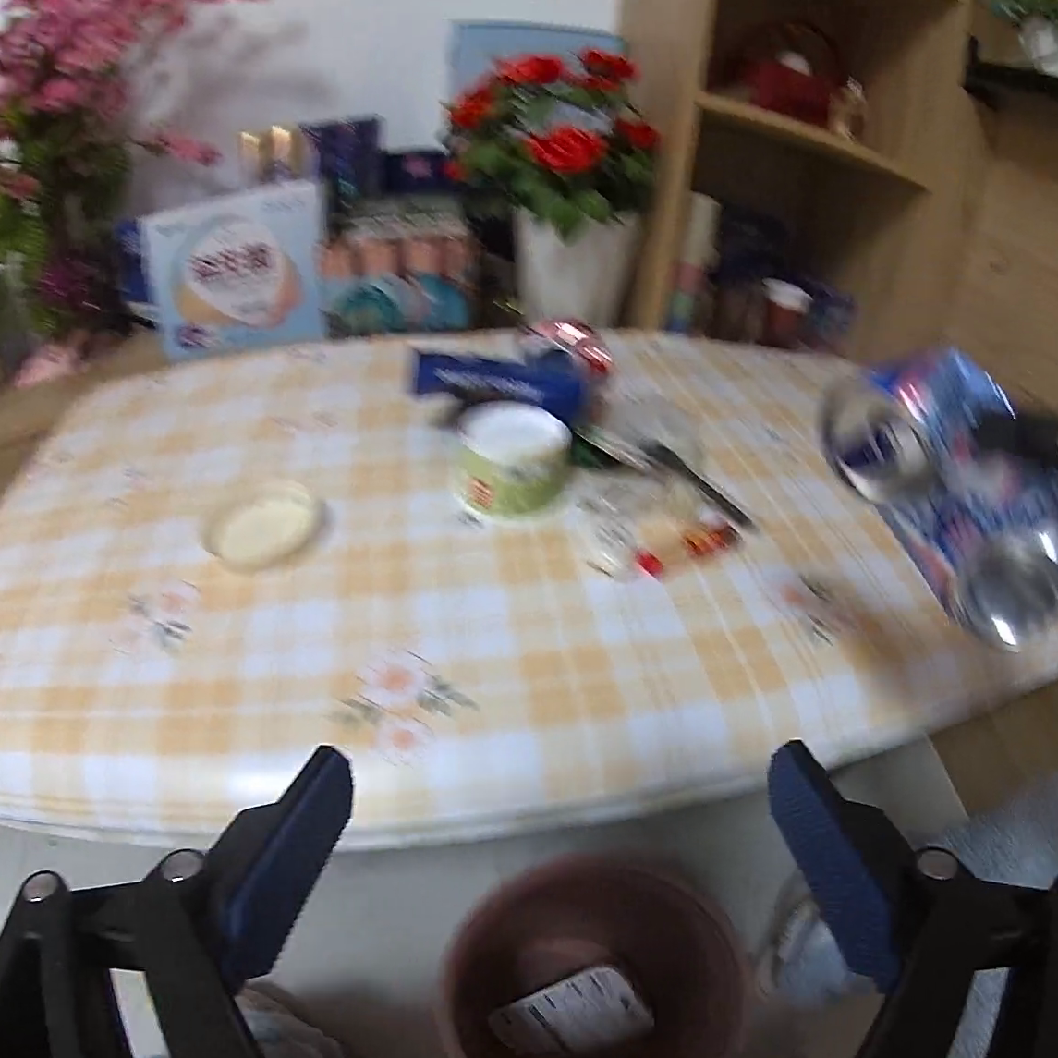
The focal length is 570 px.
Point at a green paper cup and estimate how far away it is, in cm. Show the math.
Location: (516, 449)
Edge pixels: (458, 456), (567, 465)
Span in pixels = √((567 − 458)² + (465 − 456)²) = 109 px
True span ≈ 7.7 cm
Depth = focal length × true span ÷ span in pixels = 570 × 7.7 ÷ 109 = 40.3 cm
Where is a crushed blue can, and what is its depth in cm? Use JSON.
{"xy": [993, 532], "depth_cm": 16.6}
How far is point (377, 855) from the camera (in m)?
0.67
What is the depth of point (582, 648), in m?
0.33
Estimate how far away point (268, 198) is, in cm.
54.4
